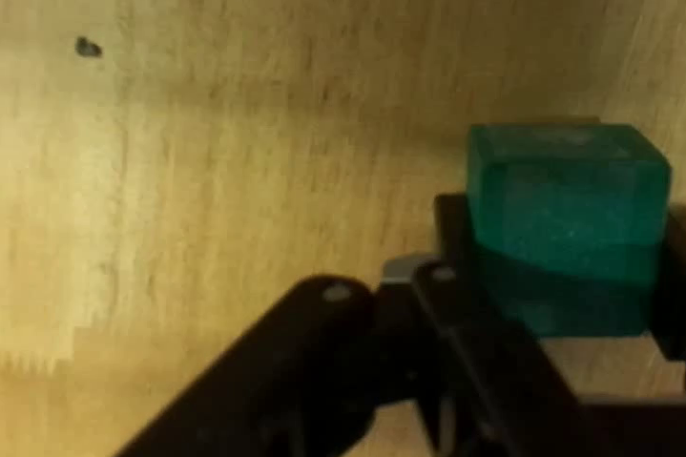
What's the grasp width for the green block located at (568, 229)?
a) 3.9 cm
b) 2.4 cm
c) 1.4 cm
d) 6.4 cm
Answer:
a
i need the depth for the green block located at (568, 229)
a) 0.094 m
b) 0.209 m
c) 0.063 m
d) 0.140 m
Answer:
d
